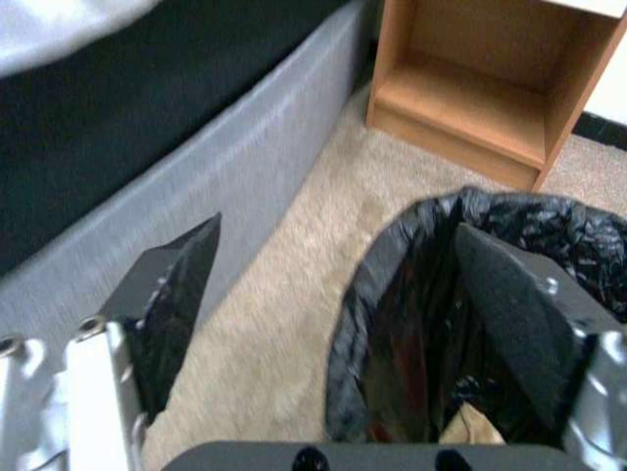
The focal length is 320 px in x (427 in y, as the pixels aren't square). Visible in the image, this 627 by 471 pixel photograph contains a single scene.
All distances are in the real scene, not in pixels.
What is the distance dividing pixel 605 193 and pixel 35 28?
3.269 ft

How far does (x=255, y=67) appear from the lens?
0.470 metres

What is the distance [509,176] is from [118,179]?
74.2 cm

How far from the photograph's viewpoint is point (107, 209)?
0.309m

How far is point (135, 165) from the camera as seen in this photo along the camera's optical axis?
1.071 feet

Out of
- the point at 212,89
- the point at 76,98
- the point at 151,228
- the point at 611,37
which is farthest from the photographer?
the point at 611,37

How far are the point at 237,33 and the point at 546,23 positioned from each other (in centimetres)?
80.0

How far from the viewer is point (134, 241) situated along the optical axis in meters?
0.309

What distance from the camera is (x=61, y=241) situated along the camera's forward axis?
0.918 ft

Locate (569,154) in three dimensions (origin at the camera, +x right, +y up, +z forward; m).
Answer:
(0.658, 0.152, 0.812)

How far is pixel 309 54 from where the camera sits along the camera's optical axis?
1.885 feet

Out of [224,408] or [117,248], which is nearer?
[117,248]

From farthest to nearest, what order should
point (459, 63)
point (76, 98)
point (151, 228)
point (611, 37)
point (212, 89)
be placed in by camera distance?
point (459, 63)
point (611, 37)
point (212, 89)
point (151, 228)
point (76, 98)

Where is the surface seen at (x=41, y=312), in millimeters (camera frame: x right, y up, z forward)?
(-218, -48, 255)

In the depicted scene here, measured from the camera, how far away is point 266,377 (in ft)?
1.419

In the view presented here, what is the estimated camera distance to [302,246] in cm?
56.7

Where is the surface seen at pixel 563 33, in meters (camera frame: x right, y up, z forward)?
(0.615, 0.367, 0.775)

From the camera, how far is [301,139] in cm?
58.0

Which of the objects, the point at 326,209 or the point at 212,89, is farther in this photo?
the point at 326,209

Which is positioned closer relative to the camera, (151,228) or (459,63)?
(151,228)

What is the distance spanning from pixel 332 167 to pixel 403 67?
34.4cm

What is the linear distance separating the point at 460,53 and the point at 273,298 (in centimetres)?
78.2

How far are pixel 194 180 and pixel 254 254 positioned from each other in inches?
7.40
